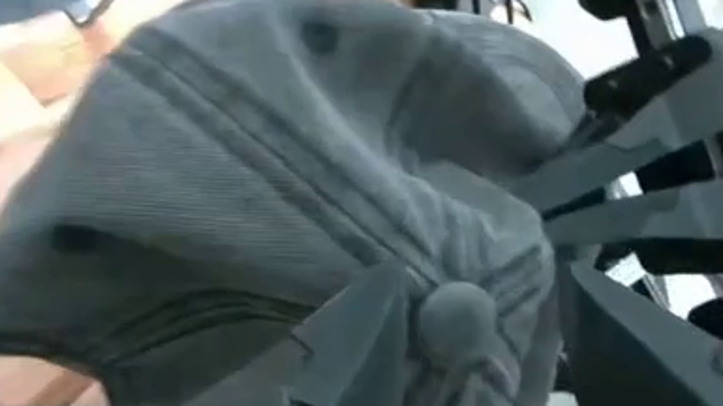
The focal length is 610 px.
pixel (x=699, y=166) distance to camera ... 18.2 cm.
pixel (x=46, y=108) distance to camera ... 36.8 cm.
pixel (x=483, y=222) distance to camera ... 14.1 cm.
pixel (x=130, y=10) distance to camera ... 41.6 cm.
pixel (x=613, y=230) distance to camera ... 16.6 cm.
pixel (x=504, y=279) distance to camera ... 13.6 cm.
